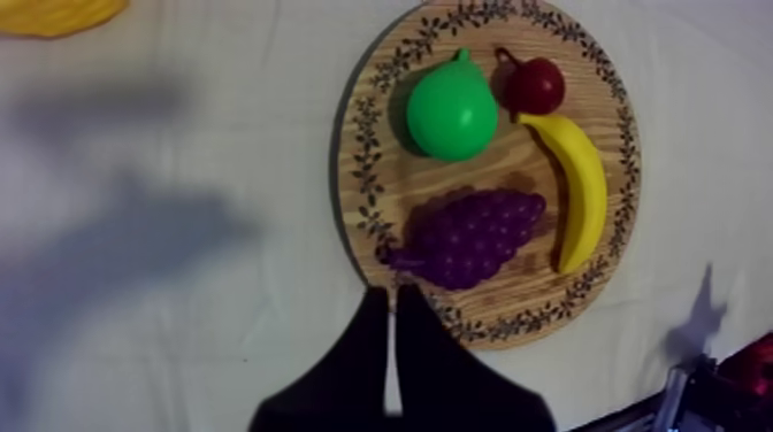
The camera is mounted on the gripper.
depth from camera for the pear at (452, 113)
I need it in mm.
313 mm
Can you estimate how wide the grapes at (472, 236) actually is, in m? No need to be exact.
0.07 m
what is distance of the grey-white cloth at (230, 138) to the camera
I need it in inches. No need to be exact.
12 in
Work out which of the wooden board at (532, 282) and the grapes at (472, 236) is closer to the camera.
The grapes
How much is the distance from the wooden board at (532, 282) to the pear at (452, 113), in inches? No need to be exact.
7 in
